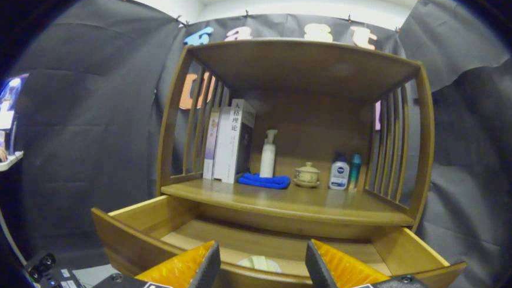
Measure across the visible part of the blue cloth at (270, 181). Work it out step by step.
Physical size ≈ 14.4 cm
Edge pixels: (238, 179), (289, 183)
Size in the image = √((289 − 238)² + (183 − 179)²) = 51 px
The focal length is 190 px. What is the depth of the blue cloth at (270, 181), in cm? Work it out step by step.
Depth = focal length × physical size / size in the image = 190 × 14.4 / 51 = 53.6 cm
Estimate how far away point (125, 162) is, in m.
0.918
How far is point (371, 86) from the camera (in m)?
0.455
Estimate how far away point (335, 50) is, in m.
0.319
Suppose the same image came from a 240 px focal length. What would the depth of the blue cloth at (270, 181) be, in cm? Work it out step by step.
Depth = focal length × physical size / size in the image = 240 × 14.4 / 51 = 67.8 cm
